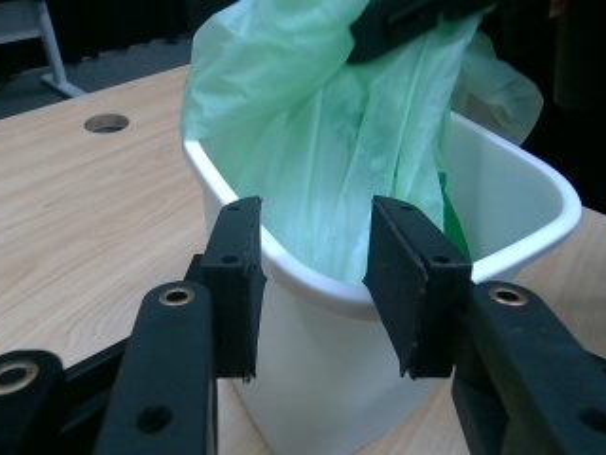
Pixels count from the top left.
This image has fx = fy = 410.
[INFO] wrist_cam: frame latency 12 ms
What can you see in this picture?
A light green plastic bag is held by a black gripper over a white bin on a wooden table, with my own black gripper fingers in the foreground.
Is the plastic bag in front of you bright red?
No, the plastic bag is light green.
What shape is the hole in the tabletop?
Round
How far does the bin at (328, 380) sit from the point at (404, 101)?
116 millimeters
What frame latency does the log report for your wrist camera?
The log reports a frame latency of 12 ms.
